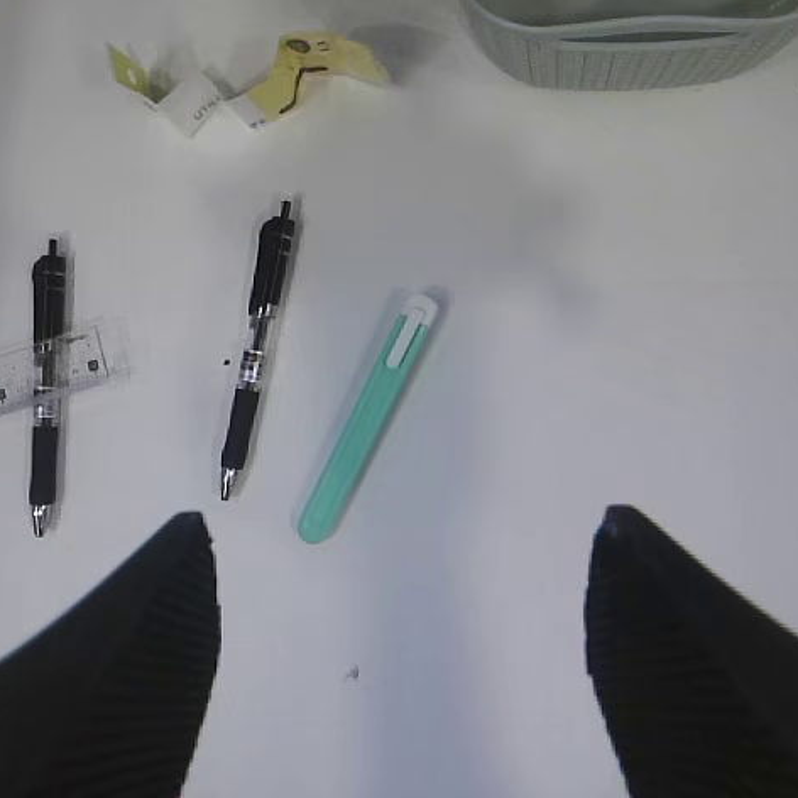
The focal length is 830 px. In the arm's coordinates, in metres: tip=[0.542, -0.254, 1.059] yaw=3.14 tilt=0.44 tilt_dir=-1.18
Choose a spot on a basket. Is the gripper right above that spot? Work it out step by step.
Basket: at (579, 38)
Going straight down, the gripper lands at: (487, 401)
Offset right in the picture ~ 0.037 m
Offset up in the picture ~ 0.137 m
Picture right, in the arm's axes = (cos(yaw), sin(yaw)) = (cos(3.14), sin(3.14)) = (-1.000, 0.002)
Picture up, in the arm's axes = (-sin(yaw), cos(yaw)) = (-0.002, -1.000)
Move = offset right * picture right + offset up * picture up = 0.037 * (-1.000, 0.002) + 0.137 * (-0.002, -1.000) = (-0.037, -0.137) m
Goal = tip + move = (0.542, -0.254) + (-0.037, -0.137) = (0.505, -0.391) m
Distance to move = sqrt((-0.037)**2 + (-0.137)**2) = 0.142 m
Lined up (within 0.02 m)? 0.142 >= 0.02, so no
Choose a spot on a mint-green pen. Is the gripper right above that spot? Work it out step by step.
Mint-green pen: at (394, 366)
Going straight down, the gripper lands at: (487, 401)
Offset right in the picture ~ -0.042 m
Offset up in the picture ~ 0.017 m
Picture right, in the arm's axes = (cos(yaw), sin(yaw)) = (cos(3.14), sin(3.14)) = (-1.000, 0.002)
Picture up, in the arm's axes = (-sin(yaw), cos(yaw)) = (-0.002, -1.000)
Move = offset right * picture right + offset up * picture up = -0.042 * (-1.000, 0.002) + 0.017 * (-0.002, -1.000) = (0.042, -0.017) m
Goal = tip + move = (0.542, -0.254) + (0.042, -0.017) = (0.584, -0.271) m
Distance to move = sqrt(0.042**2 + (-0.017)**2) = 0.045 m
Lined up (within 0.02 m)? 0.045 >= 0.02, so no
